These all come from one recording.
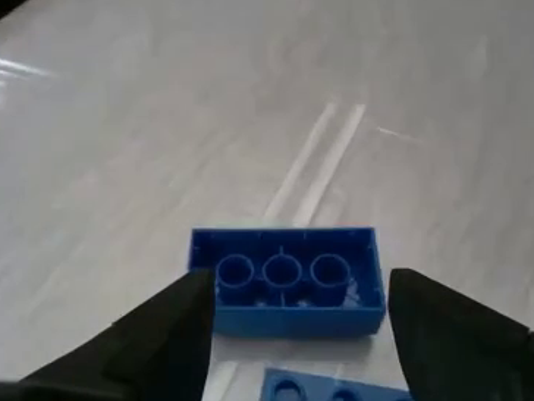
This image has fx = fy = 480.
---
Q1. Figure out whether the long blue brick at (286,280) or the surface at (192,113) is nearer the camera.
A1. long blue brick at (286,280)

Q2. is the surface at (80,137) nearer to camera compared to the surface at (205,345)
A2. no

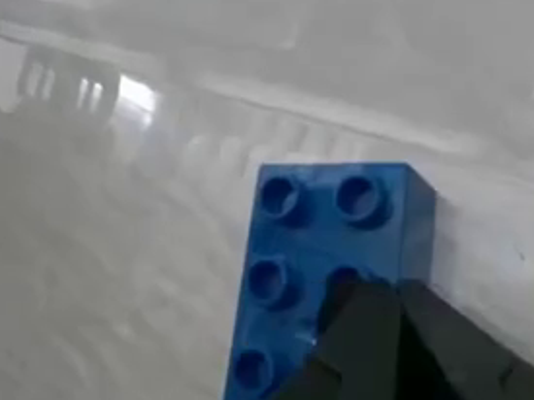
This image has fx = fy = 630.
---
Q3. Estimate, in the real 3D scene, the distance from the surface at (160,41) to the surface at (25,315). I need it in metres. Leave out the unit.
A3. 0.08

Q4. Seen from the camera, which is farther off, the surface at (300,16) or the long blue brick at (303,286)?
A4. surface at (300,16)

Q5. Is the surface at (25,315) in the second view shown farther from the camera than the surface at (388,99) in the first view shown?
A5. no

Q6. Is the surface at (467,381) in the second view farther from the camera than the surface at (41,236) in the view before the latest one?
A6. no

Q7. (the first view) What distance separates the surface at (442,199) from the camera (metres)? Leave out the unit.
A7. 0.21

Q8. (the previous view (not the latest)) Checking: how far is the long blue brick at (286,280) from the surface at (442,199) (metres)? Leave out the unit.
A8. 0.08

